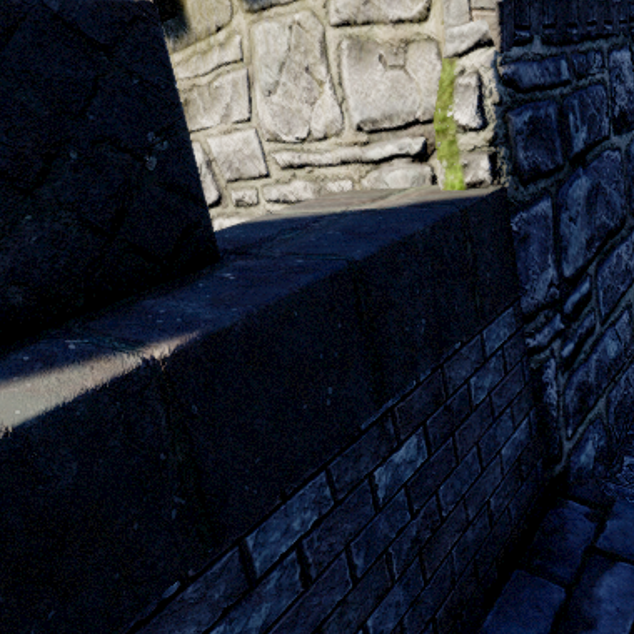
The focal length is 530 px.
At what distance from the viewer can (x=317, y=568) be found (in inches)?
68.8

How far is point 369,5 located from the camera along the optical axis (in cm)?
262

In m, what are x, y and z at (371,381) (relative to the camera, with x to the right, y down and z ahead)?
(0.19, 0.20, 1.83)

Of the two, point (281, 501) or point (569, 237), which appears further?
point (569, 237)

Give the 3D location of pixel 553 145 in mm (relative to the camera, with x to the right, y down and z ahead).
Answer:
(1260, -910, 2637)

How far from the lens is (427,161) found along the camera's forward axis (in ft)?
9.06

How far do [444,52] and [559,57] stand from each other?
0.78 m

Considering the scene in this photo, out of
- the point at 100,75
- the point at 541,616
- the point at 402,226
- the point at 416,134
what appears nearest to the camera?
the point at 100,75

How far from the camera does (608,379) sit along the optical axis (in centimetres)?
349

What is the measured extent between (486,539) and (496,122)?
187 centimetres

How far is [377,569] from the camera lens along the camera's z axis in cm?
196

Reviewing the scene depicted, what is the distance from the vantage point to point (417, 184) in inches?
113

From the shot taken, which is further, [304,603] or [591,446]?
[591,446]

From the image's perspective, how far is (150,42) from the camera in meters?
1.79

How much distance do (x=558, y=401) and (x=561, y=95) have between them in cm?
167

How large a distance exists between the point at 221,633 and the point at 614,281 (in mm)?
3177

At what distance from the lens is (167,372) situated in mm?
1310

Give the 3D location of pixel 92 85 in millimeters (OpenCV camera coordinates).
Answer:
(-718, -750, 1688)

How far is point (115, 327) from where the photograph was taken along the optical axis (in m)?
1.55

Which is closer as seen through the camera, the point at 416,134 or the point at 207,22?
the point at 416,134

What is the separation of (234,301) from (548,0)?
2.28m

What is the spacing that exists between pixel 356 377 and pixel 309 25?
7.38ft

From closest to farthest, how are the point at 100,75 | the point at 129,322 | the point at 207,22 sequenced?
the point at 129,322, the point at 100,75, the point at 207,22
